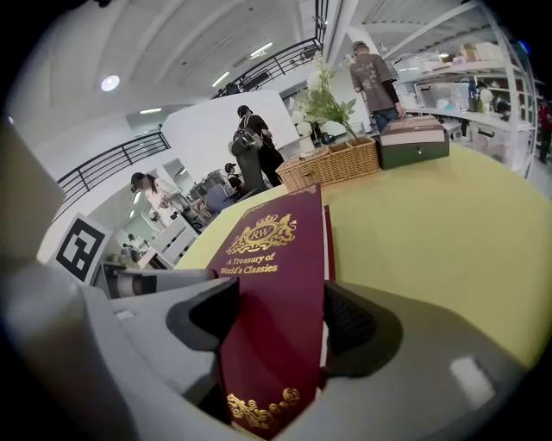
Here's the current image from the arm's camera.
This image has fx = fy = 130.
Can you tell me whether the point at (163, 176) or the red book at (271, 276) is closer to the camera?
the red book at (271, 276)
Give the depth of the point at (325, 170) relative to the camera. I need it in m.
0.360 m
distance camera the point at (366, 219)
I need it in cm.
21.7 cm
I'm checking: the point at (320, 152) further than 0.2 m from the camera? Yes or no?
yes
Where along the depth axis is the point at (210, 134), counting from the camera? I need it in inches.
119.9 in
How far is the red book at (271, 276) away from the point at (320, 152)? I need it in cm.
37.3 cm
